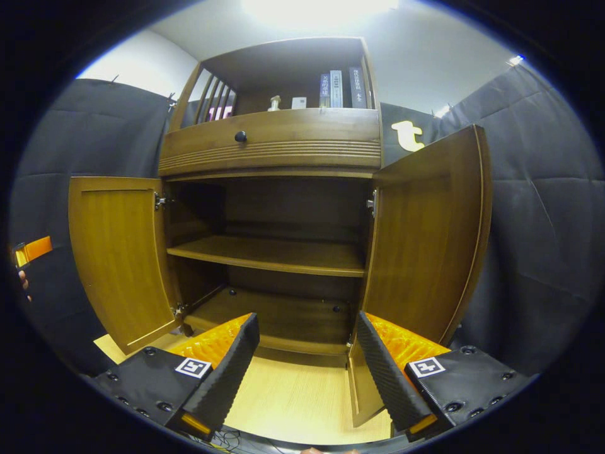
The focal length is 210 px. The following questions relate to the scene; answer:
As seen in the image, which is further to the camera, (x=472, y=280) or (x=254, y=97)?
(x=254, y=97)

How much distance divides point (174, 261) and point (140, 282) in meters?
0.143

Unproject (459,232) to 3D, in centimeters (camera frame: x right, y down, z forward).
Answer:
(10.5, 0.3, 10.5)

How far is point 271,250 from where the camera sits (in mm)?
534

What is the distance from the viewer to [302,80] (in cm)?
59.1

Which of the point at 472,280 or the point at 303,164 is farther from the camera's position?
the point at 303,164

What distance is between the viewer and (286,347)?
46.5 cm

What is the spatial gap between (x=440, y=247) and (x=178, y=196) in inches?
24.64

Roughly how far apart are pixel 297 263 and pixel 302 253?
0.286 ft

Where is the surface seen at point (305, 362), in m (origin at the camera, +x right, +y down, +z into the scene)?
(0.007, 0.472, 0.493)

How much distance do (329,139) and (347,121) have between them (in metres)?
0.060

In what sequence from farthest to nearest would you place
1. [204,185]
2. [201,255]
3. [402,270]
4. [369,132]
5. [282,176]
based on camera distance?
[204,185] > [201,255] > [282,176] > [369,132] > [402,270]

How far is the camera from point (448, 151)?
0.110 metres

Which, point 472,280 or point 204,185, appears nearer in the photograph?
point 472,280

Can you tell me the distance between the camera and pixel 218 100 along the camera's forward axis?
59.2 cm

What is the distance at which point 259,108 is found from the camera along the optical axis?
0.686 metres

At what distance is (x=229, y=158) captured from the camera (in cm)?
39.1

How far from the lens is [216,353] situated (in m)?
0.081

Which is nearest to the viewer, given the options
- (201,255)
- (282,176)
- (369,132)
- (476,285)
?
(476,285)

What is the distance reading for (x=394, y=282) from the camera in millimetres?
227

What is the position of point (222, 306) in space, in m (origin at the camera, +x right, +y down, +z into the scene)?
(-0.297, 0.328, 0.652)

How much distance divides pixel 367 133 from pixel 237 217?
1.986ft

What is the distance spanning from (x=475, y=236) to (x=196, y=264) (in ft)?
2.384
